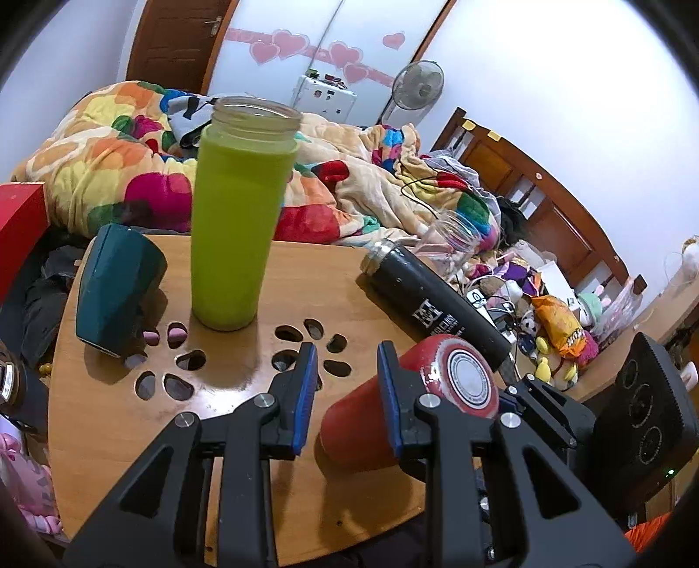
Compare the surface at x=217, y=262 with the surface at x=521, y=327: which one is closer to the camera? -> The surface at x=217, y=262
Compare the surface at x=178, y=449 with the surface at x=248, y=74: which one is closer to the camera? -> The surface at x=178, y=449
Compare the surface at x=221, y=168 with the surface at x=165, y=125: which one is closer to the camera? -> The surface at x=221, y=168
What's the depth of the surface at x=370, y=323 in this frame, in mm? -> ~304 millimeters
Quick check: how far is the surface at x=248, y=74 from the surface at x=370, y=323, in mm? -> ~2121 millimeters
